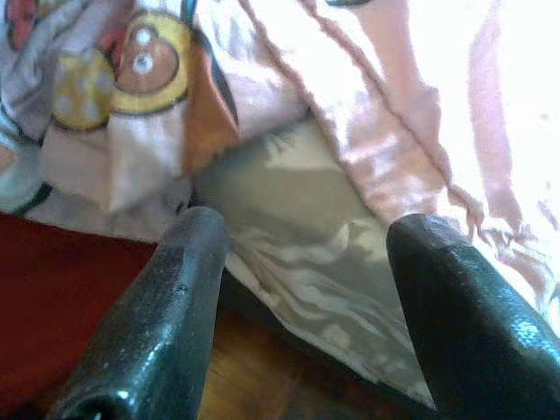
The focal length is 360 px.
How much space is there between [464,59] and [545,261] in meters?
0.160

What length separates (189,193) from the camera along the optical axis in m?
0.344

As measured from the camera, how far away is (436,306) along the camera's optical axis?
0.243 ft

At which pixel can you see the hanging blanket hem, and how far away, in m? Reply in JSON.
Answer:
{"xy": [147, 76], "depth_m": 0.237}

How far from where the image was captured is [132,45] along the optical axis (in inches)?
9.39

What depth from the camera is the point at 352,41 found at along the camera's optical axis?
25.9cm

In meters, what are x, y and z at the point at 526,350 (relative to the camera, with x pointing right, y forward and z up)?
(0.038, 0.055, -0.022)

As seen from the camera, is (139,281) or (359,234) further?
(359,234)

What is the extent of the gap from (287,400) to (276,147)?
0.465m

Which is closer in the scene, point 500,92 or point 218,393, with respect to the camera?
point 500,92

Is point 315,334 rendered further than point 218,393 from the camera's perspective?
No

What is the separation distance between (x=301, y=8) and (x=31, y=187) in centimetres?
25.9

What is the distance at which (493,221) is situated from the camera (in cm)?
23.5

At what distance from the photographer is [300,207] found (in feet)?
0.914

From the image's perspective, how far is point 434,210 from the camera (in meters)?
0.242

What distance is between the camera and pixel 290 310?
395 millimetres

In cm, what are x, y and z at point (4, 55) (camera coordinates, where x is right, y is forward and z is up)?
(-20.5, 26.5, 11.5)
